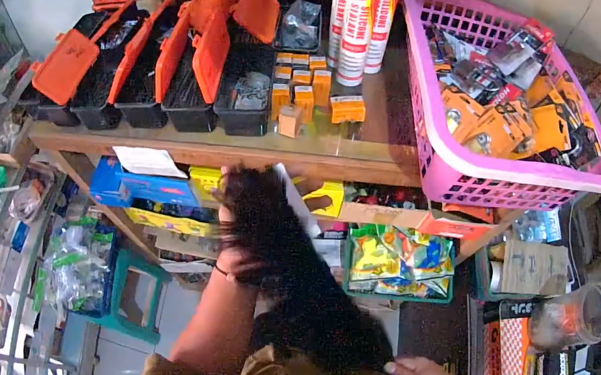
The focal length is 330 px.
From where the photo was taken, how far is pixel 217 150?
1.643 ft

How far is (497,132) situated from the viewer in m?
0.44

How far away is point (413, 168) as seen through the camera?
490 millimetres

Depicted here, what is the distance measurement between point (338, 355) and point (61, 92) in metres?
0.57

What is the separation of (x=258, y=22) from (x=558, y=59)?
54.7 cm

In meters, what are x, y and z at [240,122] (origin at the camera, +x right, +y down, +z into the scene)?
(-0.087, -0.094, 0.473)

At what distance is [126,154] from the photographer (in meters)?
0.51

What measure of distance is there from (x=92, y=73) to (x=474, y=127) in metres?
0.65

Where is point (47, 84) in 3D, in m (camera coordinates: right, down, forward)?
(-0.405, -0.157, 0.397)

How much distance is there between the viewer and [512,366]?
2.038 feet

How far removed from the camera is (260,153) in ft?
1.65

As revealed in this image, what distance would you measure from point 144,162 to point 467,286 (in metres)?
0.86

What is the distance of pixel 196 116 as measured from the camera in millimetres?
468

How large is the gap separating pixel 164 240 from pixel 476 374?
0.98 metres

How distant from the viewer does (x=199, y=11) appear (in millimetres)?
430

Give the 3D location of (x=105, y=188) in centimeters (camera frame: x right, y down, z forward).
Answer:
(-45.6, 0.6, 68.3)

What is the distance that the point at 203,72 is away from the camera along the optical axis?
15.40 inches
